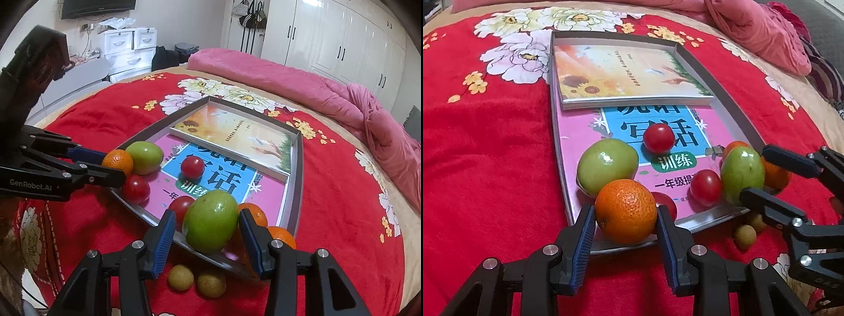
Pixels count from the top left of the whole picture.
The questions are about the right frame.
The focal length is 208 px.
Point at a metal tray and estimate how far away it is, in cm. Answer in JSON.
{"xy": [739, 115], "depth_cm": 24.1}
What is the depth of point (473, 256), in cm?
10.5
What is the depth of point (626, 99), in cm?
21.6
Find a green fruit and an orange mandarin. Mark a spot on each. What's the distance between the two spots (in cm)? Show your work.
Green fruit: at (607, 166), depth ≈ 13.3 cm
Orange mandarin: at (626, 211), depth ≈ 10.3 cm
Difference in the image plane ≈ 2.5 cm
Depth difference = 13.3 - 10.3 = 3.0 cm
Straight-line distance = √(difference in the image plane² + depth difference²) = √(2.5² + 3.0²) = 3.9 cm
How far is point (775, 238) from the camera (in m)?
0.172
